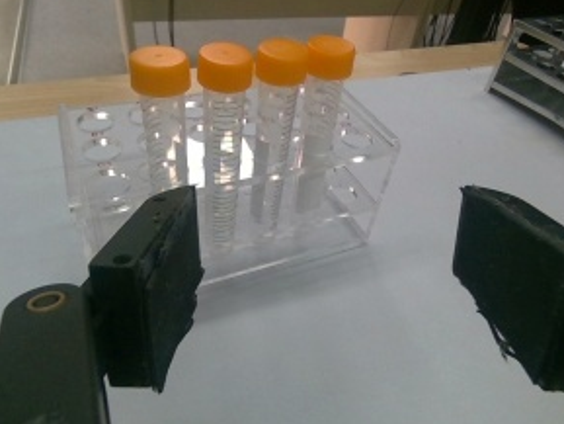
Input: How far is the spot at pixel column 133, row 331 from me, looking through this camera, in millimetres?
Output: 72 mm
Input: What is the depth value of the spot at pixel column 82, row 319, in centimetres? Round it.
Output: 6 cm
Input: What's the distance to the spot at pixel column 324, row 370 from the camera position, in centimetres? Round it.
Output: 20 cm
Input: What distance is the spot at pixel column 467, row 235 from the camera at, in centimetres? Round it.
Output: 10 cm
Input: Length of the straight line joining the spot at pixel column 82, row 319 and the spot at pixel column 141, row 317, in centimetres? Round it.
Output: 1 cm
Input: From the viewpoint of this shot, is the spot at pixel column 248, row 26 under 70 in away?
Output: No
